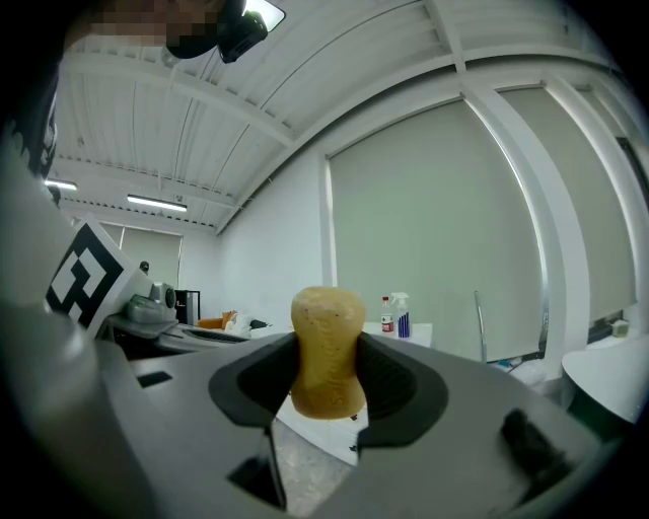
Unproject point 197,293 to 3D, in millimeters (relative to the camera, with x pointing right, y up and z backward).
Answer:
(-3189, -822, -3041)

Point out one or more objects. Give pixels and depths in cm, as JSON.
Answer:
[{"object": "soap", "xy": [328, 349], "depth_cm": 9.7}]

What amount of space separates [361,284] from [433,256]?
1.878ft

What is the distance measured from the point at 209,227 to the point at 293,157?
3.566 metres

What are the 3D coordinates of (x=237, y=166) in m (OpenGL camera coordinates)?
(-1.434, 1.491, -2.021)

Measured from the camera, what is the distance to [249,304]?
2.141 m

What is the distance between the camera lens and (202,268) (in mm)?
3450

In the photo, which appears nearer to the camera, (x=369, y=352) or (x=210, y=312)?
(x=369, y=352)

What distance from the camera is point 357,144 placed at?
1405mm

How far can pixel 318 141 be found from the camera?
1.581m

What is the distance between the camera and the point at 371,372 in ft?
0.273

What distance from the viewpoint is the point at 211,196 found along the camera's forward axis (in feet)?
8.059

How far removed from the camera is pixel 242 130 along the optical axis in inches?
56.03

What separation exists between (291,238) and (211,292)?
11.375 feet

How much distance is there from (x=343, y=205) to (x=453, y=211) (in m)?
0.941

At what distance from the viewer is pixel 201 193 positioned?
7.549 ft

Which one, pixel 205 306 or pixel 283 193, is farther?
pixel 205 306

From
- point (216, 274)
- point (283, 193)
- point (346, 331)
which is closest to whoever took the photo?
point (346, 331)
